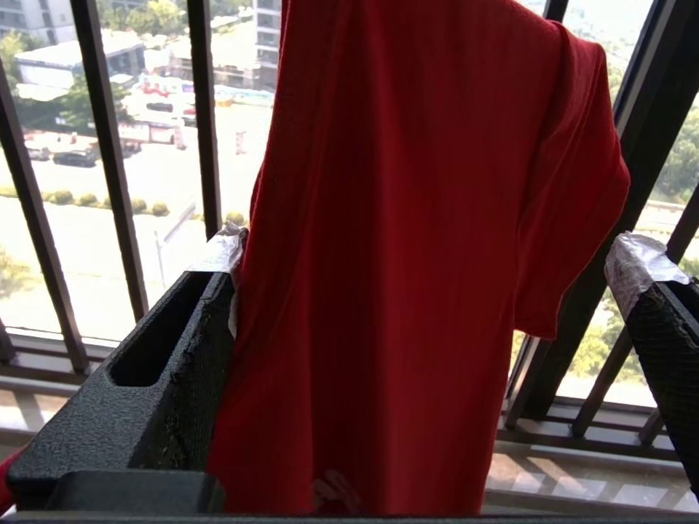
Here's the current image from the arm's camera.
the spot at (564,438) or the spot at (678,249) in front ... The spot at (678,249).
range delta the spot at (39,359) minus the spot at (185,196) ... 14 cm.
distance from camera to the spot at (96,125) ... 55 cm.
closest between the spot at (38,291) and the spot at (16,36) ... The spot at (16,36).
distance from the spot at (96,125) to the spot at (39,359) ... 38 cm.
